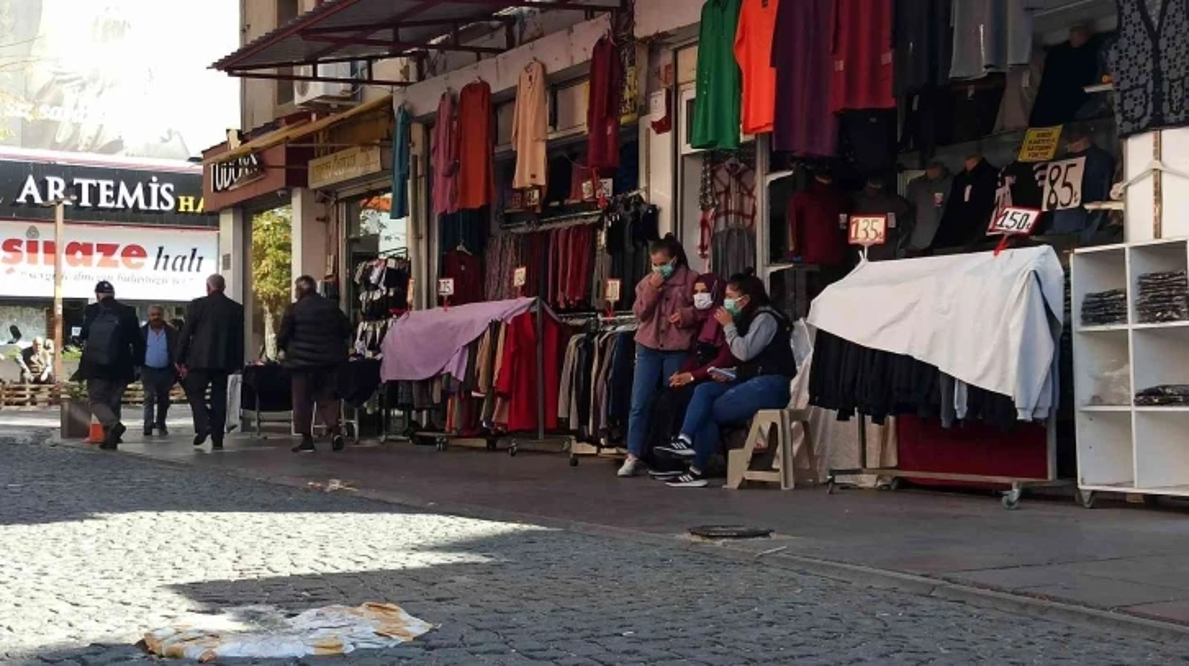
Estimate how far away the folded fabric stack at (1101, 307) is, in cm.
1068.0
